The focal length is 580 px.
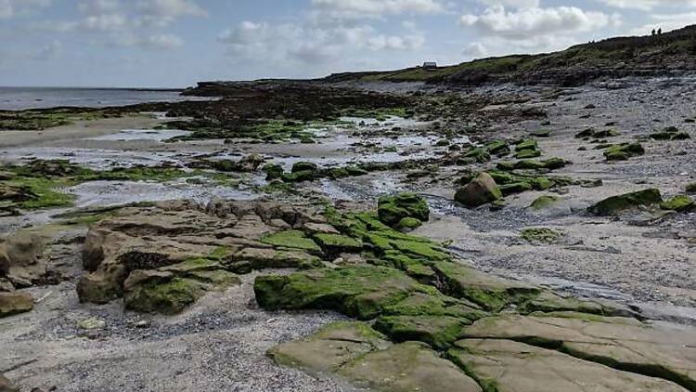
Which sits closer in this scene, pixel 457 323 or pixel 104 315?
pixel 457 323

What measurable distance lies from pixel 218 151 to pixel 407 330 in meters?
26.2

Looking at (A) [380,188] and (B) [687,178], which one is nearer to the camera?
(B) [687,178]

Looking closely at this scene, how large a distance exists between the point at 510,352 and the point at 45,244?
35.5 ft

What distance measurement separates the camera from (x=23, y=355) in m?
7.68

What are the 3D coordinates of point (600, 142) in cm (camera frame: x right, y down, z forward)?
(1124, -237, 2569)

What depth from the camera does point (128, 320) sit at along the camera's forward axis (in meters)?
8.94

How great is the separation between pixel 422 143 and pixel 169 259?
24984 millimetres

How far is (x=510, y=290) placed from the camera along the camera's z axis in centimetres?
928

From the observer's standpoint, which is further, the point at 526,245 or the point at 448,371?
the point at 526,245

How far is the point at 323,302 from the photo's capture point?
29.0 feet

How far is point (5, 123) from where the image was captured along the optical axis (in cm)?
4641

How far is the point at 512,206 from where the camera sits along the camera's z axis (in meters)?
16.6

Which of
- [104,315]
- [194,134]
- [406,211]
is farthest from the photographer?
[194,134]

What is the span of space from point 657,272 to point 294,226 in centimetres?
741

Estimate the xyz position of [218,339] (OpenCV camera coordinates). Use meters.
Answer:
(-1.77, 1.96, 7.91)

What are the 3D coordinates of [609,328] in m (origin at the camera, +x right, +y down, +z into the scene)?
(3.39, 1.72, 7.51)

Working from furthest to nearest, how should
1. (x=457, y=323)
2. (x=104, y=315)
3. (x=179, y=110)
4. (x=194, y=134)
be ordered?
(x=179, y=110), (x=194, y=134), (x=104, y=315), (x=457, y=323)

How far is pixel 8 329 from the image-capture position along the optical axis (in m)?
8.65

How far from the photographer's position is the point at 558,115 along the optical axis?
39281mm

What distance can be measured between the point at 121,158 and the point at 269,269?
22555mm

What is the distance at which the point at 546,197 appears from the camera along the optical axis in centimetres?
1631

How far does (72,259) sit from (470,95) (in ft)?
207
